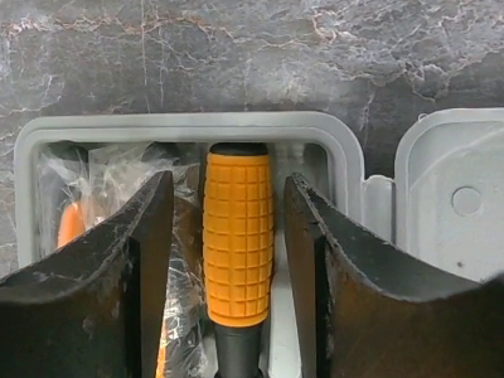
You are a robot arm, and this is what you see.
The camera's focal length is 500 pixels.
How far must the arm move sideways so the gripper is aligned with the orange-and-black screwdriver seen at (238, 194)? Estimate: 0.003 m to the right.
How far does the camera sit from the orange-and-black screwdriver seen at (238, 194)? Roughly 0.143 m from the viewpoint.
